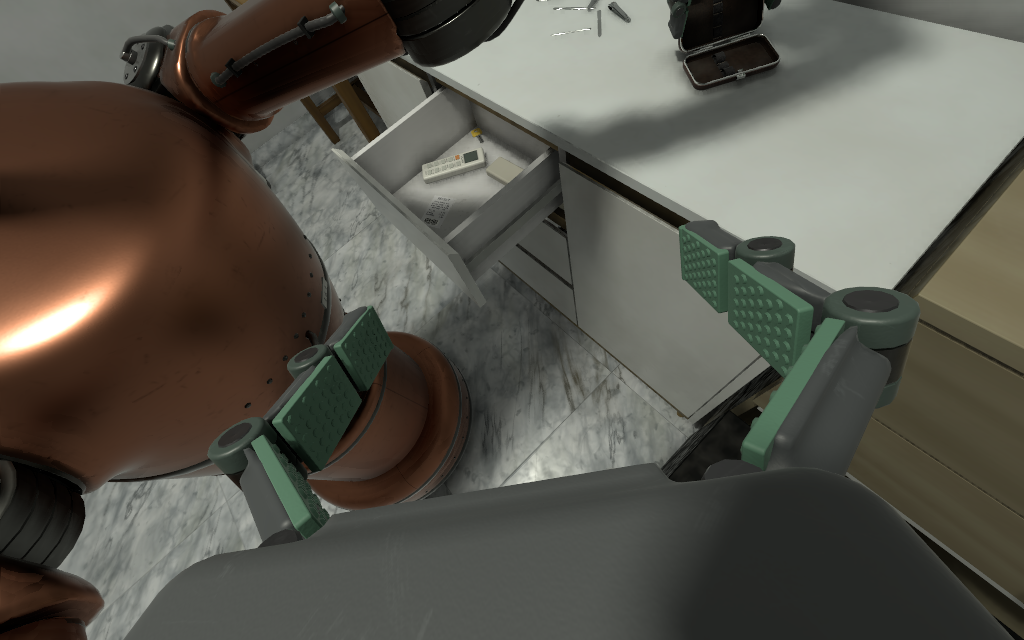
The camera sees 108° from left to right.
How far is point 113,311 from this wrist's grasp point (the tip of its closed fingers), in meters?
0.34

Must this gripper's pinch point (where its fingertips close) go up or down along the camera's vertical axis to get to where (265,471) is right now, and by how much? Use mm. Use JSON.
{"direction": "down", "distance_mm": 51}

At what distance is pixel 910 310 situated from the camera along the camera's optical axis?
0.255 ft

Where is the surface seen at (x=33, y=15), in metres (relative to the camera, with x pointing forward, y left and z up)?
(1.282, 1.645, 1.047)

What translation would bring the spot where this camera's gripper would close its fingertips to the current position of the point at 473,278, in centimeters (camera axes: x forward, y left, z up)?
(49.4, 7.3, 6.1)

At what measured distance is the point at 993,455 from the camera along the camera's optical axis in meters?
0.37

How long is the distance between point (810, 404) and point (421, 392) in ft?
3.25

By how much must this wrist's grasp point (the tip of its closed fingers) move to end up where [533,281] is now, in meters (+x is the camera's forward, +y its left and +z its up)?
(0.960, -0.060, 0.104)

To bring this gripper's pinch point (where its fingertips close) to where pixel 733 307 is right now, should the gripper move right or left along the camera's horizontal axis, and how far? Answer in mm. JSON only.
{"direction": "right", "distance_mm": 68}

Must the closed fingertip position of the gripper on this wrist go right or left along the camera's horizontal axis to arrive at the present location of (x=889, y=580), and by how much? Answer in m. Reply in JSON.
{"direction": "right", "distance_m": 0.026}

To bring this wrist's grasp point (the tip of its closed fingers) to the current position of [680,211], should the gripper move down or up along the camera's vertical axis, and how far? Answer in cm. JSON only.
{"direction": "up", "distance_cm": 11.3}

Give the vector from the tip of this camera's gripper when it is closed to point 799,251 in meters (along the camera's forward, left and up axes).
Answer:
(0.201, -0.281, 0.055)

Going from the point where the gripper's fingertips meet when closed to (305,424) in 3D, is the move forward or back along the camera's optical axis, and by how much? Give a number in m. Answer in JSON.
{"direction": "back", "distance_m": 0.050}

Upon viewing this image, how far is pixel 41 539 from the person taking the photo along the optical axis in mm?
288

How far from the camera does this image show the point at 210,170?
0.36 m

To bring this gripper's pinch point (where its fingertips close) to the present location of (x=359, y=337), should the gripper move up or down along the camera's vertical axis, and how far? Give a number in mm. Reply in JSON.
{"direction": "down", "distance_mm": 20}

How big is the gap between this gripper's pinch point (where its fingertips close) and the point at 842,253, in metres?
0.37

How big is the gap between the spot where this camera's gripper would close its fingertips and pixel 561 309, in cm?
95.6

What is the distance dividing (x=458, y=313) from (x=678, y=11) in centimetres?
105.7

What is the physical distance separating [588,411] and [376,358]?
1.03 meters
